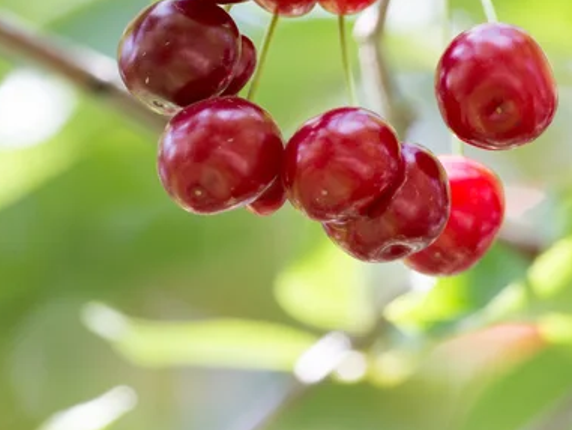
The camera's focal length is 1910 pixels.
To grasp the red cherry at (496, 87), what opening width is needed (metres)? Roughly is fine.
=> Probably around 0.02 meters.
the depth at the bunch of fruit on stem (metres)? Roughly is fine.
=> It's 0.31 meters away.
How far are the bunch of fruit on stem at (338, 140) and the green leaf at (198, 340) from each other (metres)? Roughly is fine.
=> Roughly 0.13 meters.
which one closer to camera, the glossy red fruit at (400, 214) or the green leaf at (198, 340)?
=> It's the glossy red fruit.
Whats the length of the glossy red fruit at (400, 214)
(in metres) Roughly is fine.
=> 0.02 meters or so.
